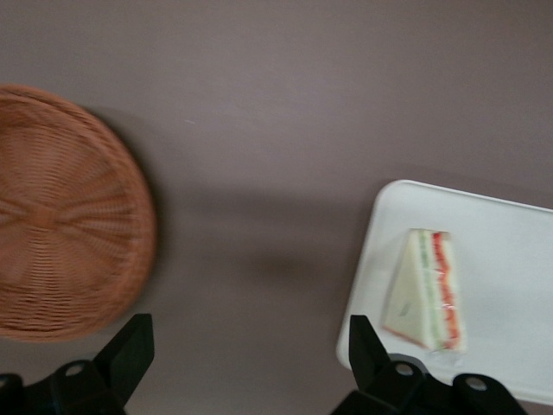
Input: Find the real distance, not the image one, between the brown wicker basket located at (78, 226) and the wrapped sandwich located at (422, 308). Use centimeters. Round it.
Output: about 42 cm
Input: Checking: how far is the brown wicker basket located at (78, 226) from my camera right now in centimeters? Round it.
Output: about 41 cm
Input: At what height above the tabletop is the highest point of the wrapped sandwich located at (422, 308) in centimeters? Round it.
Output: about 11 cm
